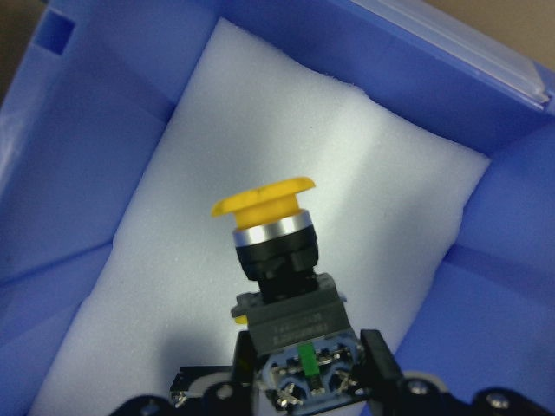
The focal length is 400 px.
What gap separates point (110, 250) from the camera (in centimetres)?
23.3

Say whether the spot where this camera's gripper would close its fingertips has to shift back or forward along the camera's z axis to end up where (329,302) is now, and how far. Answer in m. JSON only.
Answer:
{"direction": "back", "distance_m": 0.020}

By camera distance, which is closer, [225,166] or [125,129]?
[125,129]

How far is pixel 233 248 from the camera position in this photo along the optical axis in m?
0.237

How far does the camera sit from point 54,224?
15.8 cm

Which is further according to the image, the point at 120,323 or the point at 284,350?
the point at 120,323

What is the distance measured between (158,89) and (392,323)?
18.6 cm

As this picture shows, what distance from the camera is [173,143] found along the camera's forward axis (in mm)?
233

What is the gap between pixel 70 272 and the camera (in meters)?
0.193

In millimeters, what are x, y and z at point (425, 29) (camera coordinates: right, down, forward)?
(70, -86, 196)

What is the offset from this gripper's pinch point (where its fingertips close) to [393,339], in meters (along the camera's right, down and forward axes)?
(0.056, 0.021, 0.083)

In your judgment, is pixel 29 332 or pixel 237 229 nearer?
pixel 237 229

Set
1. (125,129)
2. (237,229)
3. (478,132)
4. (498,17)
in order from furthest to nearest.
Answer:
1. (498,17)
2. (478,132)
3. (125,129)
4. (237,229)

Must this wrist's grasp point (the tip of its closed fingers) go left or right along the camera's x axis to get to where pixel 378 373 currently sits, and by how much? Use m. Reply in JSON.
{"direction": "right", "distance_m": 0.019}

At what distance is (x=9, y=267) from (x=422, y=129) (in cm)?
21.4

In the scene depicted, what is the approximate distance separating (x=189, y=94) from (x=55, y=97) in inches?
4.57

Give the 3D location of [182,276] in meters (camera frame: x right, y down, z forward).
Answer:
(-0.059, 0.042, 0.237)

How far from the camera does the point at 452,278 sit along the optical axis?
22.7 centimetres

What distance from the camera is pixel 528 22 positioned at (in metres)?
0.251

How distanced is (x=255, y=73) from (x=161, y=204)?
0.094 metres

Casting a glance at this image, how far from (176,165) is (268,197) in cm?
11.3

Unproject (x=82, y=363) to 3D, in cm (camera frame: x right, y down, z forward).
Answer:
(-11.9, 9.4, 23.7)

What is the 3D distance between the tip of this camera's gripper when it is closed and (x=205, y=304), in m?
0.097

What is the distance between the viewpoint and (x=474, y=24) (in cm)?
25.1

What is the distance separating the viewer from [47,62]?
0.381 ft

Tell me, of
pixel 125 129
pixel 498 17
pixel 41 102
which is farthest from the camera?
pixel 498 17

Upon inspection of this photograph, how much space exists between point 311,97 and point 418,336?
15.2 centimetres
